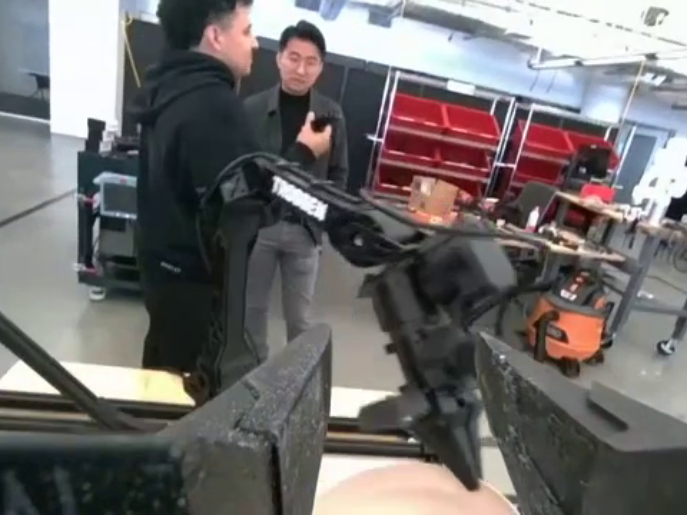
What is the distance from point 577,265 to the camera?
3.223m

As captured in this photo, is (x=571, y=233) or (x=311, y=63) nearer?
(x=311, y=63)

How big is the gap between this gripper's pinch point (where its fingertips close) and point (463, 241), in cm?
30.9

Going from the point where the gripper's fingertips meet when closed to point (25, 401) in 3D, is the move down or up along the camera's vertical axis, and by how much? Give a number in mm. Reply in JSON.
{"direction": "down", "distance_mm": 202}

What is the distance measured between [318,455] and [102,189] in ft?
8.934

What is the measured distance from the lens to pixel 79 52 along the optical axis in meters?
4.637

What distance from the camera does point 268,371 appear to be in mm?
78

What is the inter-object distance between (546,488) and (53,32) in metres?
5.855

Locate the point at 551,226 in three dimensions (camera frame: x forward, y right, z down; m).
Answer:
(3.465, 1.581, -0.233)

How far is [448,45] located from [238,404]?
510.1cm

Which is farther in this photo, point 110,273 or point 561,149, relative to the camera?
point 561,149

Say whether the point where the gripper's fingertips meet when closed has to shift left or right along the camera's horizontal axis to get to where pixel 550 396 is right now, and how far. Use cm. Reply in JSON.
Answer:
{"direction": "right", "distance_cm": 1.9}

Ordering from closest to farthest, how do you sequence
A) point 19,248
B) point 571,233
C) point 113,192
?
1. point 113,192
2. point 19,248
3. point 571,233

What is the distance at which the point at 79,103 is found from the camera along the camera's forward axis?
4.737 m

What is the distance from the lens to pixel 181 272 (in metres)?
1.121

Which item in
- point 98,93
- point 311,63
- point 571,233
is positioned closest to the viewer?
point 311,63

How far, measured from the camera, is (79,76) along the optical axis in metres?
4.685

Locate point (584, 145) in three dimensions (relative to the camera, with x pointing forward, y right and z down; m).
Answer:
(4.180, 2.215, -1.031)

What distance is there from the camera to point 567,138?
431.8 centimetres

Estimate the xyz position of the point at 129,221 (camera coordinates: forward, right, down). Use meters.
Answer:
(2.605, -1.197, -0.204)

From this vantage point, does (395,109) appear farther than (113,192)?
Yes

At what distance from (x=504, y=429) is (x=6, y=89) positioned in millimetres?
6217

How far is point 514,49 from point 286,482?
524.3cm

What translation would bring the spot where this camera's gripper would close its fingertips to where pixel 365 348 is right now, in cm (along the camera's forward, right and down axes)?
(262.9, 12.1, 51.9)

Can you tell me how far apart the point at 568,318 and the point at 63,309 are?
9.573ft

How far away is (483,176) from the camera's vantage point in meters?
4.168

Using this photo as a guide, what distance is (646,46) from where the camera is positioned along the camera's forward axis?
165.05 inches
